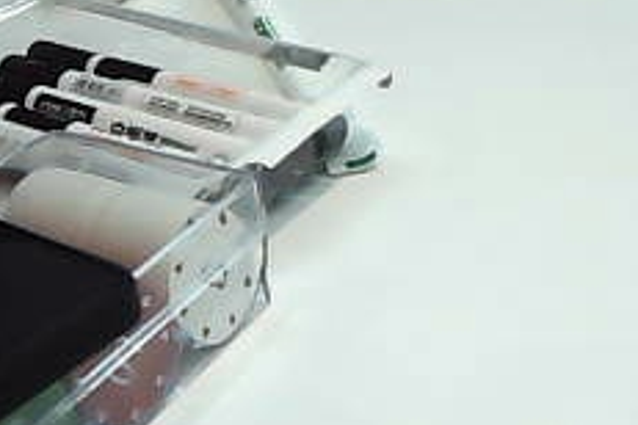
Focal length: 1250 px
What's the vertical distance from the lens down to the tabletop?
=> It's 0.212m up.
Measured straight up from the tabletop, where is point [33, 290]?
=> It's 0.054m up.
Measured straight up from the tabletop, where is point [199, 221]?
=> Its height is 0.041m.
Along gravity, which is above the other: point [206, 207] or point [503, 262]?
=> Point [206, 207] is higher.
